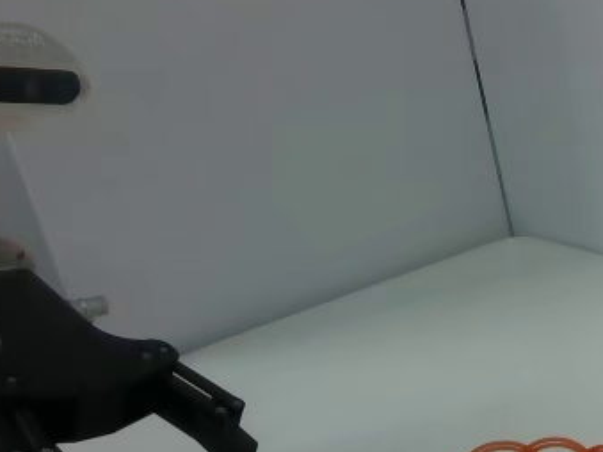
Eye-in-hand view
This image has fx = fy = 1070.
The surface at (84, 392) sits 43.5 centimeters from the camera.
Of the surface at (257, 435) and the surface at (385, 16), the one farther from the camera is the surface at (385, 16).
The surface at (340, 260) lies at roughly 92.6 centimeters from the camera.
In this image, the depth of the surface at (143, 442) is roughly 72.0 centimeters.
From the lens, the surface at (150, 84) is about 85.9 centimeters away.
In camera coordinates, the surface at (593, 426) has a depth of 56.6 centimeters.
